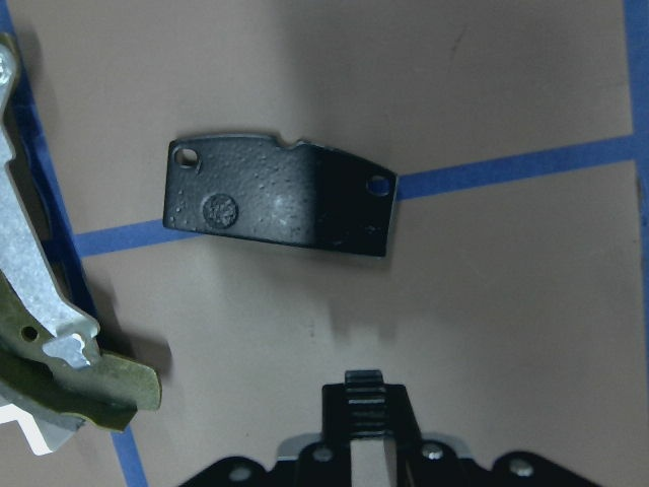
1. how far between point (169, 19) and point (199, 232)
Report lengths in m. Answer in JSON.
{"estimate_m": 0.08}
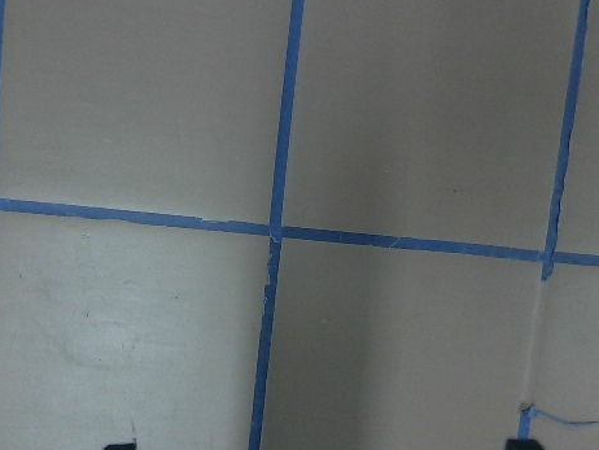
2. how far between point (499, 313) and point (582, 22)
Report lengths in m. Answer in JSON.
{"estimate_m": 0.26}
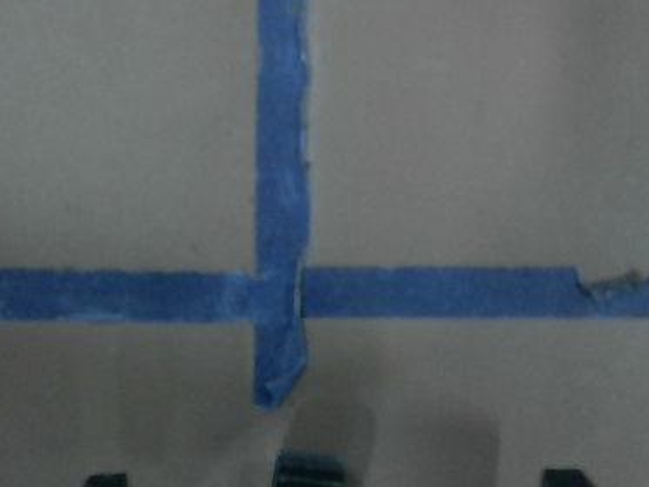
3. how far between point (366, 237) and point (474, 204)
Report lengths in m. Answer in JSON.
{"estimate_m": 0.02}
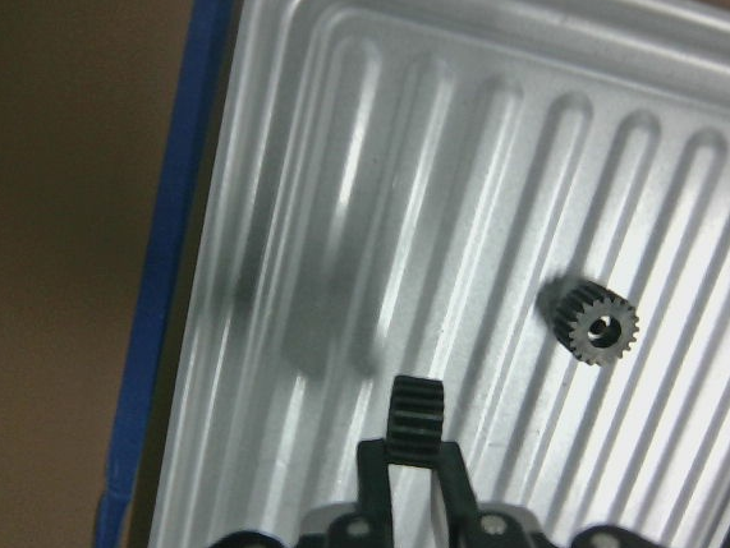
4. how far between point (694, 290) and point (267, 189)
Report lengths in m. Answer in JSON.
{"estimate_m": 0.13}
